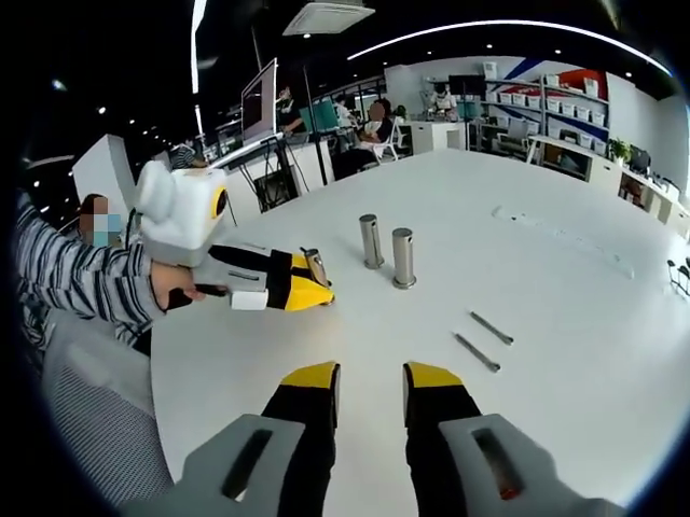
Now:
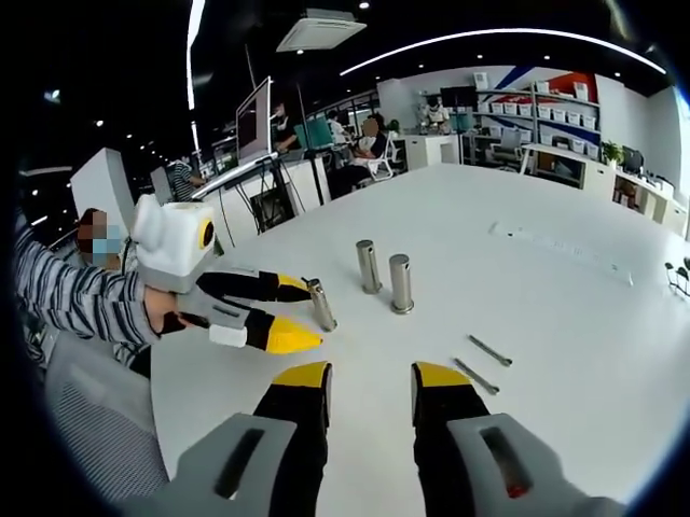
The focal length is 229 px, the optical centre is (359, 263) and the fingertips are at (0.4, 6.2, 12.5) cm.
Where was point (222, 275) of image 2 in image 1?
[230, 248]
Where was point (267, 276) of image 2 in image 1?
[280, 254]
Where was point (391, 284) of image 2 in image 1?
[393, 259]
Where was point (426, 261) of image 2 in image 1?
[428, 238]
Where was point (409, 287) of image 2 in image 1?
[411, 261]
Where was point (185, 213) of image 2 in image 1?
[197, 180]
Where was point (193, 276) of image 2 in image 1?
[204, 248]
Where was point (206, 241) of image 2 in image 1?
[219, 210]
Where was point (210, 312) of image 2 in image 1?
[229, 279]
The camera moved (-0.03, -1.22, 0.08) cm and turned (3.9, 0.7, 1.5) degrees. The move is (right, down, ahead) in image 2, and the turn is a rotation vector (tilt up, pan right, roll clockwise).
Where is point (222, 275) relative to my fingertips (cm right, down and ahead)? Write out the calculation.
In image 1: (230, 248)
Lens distortion: too large to triangulate
Estimated depth ~ 19.7 cm
Right of the camera ~ -13.5 cm
Down from the camera ~ 1.1 cm
From the fingertips = (right, down, depth) - fingertips = (-13.5, 1.1, 19.7) - (0.4, 6.2, 12.5) = (-13.9, -5.1, 7.2) cm
Is that point where the fingertips would close? no
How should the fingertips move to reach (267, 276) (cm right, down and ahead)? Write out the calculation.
In image 1: (280, 254)
Lens distortion: too large to triangulate
Estimated depth ~ 22.3 cm
Right of the camera ~ -9.5 cm
Down from the camera ~ 1.3 cm
From the fingertips = (right, down, depth) - fingertips = (-9.5, 1.3, 22.3) - (0.4, 6.2, 12.5) = (-9.9, -4.9, 9.8) cm
Is that point where the fingertips would close? no
